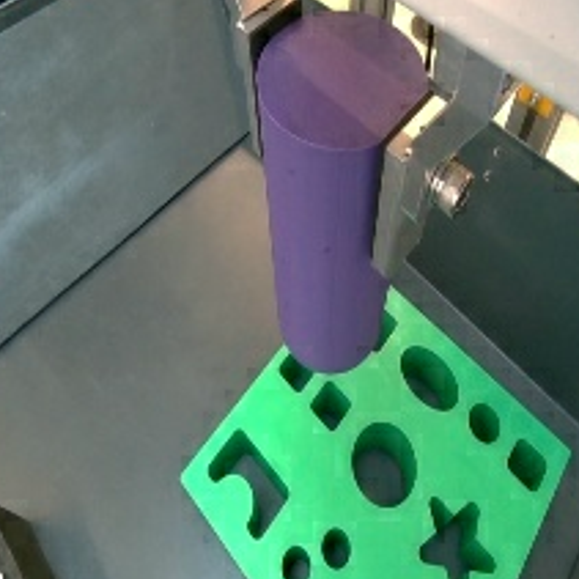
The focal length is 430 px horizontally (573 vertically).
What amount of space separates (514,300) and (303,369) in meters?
0.21

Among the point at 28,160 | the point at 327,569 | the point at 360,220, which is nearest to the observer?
the point at 360,220

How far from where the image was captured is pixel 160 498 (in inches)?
15.49

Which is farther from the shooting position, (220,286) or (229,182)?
(229,182)

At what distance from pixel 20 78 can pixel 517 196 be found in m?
0.50

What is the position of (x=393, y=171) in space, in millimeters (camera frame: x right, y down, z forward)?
(27, -23, 111)

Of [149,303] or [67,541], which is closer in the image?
[67,541]

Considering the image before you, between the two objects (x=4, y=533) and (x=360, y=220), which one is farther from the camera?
(x=4, y=533)

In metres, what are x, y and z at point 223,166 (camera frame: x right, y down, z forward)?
(-0.086, -0.123, 0.567)

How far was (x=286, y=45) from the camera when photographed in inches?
5.08

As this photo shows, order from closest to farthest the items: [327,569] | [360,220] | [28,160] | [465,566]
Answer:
[360,220], [327,569], [465,566], [28,160]

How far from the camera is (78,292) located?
1.617ft

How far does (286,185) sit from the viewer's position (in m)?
0.12

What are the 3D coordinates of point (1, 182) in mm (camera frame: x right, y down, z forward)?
(-303, -85, 457)

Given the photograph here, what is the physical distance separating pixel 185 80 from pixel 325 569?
1.482 feet

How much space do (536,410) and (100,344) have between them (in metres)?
0.45

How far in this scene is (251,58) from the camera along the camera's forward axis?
13.2 centimetres

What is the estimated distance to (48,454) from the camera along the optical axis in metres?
0.41

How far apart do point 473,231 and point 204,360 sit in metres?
0.28

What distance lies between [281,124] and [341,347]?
0.252 feet

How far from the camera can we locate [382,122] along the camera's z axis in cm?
11.3

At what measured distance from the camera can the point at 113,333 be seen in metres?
0.47

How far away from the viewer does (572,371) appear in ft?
1.26
